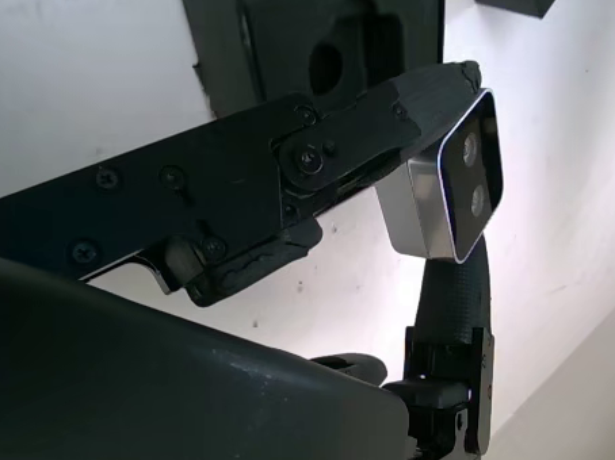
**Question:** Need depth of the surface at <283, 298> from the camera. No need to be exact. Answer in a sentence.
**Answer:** The surface at <283, 298> sits about 0.28 meters away.

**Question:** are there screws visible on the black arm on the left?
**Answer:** Yes, several screw heads are visible on it.

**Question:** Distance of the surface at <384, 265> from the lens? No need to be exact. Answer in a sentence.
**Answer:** It's 0.33 meters away.

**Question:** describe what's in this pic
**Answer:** Black robotic gripper parts are around a small silver device with a dark front, above a whitish surface with a black object at the top.

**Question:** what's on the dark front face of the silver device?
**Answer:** Two round lens-like circles

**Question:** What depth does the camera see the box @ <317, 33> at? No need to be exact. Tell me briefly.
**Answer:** About 0.18 meters from the camera.

